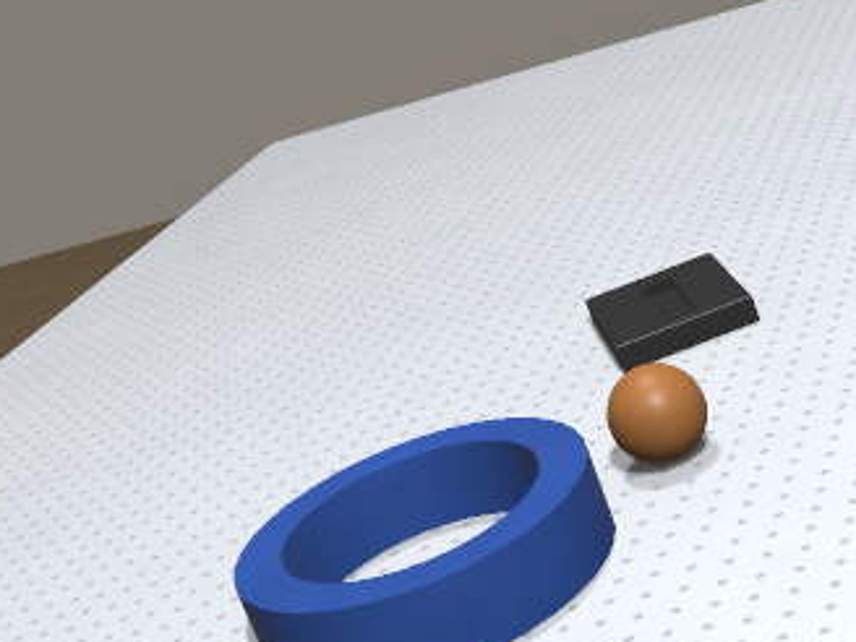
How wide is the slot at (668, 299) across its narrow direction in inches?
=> 0.5
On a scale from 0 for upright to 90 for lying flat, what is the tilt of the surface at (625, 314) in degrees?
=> 90
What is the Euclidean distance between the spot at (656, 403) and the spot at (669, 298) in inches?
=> 5.4
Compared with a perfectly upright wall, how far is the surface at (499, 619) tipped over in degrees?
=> 0
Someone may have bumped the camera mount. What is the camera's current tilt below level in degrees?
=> 17
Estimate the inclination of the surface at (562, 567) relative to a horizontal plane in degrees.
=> 90
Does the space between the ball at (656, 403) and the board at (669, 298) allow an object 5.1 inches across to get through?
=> no
